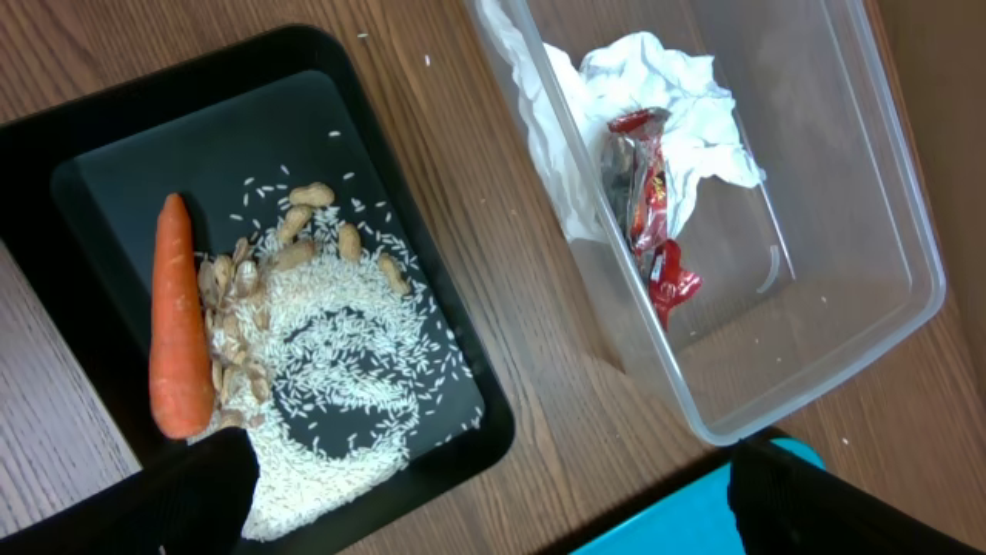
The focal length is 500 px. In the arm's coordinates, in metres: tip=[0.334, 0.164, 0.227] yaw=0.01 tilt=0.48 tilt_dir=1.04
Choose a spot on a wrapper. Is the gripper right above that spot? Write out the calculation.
Wrapper: at (655, 216)
Going straight down, the gripper lands at: (400, 315)
Gap right in the picture ≈ 0.146 m
Gap up in the picture ≈ 0.063 m
Picture right, in the arm's axes = (cos(yaw), sin(yaw)) = (cos(0.01), sin(0.01)) = (1.000, 0.010)
Picture up, in the arm's axes = (-sin(yaw), cos(yaw)) = (-0.010, 1.000)
Move = gap right * picture right + gap up * picture up = 0.146 * (1.000, 0.010) + 0.063 * (-0.010, 1.000) = (0.145, 0.064) m
New position = tip + move = (0.334, 0.164) + (0.145, 0.064) = (0.479, 0.228) m
Length of the move = sqrt(0.145^2 + 0.064^2) = 0.158 m
Lined up (within 0.02 m)? 0.158 >= 0.02, so no
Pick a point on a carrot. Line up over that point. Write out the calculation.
Carrot: at (182, 315)
Going straight down, the gripper lands at: (400, 315)
Gap right in the picture ≈ -0.119 m
Gap up in the picture ≈ 0.005 m
Picture right, in the arm's axes = (cos(yaw), sin(yaw)) = (cos(0.01), sin(0.01)) = (1.000, 0.010)
Picture up, in the arm's axes = (-sin(yaw), cos(yaw)) = (-0.010, 1.000)
Move = gap right * picture right + gap up * picture up = -0.119 * (1.000, 0.010) + 0.005 * (-0.010, 1.000) = (-0.119, 0.004) m
New position = tip + move = (0.334, 0.164) + (-0.119, 0.004) = (0.215, 0.168) m
Length of the move = sqrt((-0.119)^2 + 0.004^2) = 0.119 m
Lined up before the move (within 0.02 m)? 0.119 >= 0.02, so no
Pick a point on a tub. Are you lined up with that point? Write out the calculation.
Tub: at (863, 309)
Going straight down, the gripper lands at: (400, 315)
Gap right in the picture ≈ 0.286 m
Gap up in the picture ≈ 0.006 m
Picture right, in the arm's axes = (cos(yaw), sin(yaw)) = (cos(0.01), sin(0.01)) = (1.000, 0.010)
Picture up, in the arm's axes = (-sin(yaw), cos(yaw)) = (-0.010, 1.000)
Move = gap right * picture right + gap up * picture up = 0.286 * (1.000, 0.010) + 0.006 * (-0.010, 1.000) = (0.286, 0.009) m
New position = tip + move = (0.334, 0.164) + (0.286, 0.009) = (0.620, 0.173) m
Length of the move = sqrt(0.286^2 + 0.009^2) = 0.286 m
Lined up (within 0.02 m)? 0.286 >= 0.02, so no
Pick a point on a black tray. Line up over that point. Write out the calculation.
Black tray: at (461, 447)
Going straight down, the gripper lands at: (400, 315)
Gap right in the picture ≈ 0.038 m
Gap up in the picture ≈ -0.086 m
Picture right, in the arm's axes = (cos(yaw), sin(yaw)) = (cos(0.01), sin(0.01)) = (1.000, 0.010)
Picture up, in the arm's axes = (-sin(yaw), cos(yaw)) = (-0.010, 1.000)
Move = gap right * picture right + gap up * picture up = 0.038 * (1.000, 0.010) + (-0.086) * (-0.010, 1.000) = (0.039, -0.086) m
New position = tip + move = (0.334, 0.164) + (0.039, -0.086) = (0.373, 0.078) m
Length of the move = sqrt(0.039^2 + (-0.086)^2) = 0.094 m
Lined up before the move (within 0.02 m)? 0.094 >= 0.02, so no
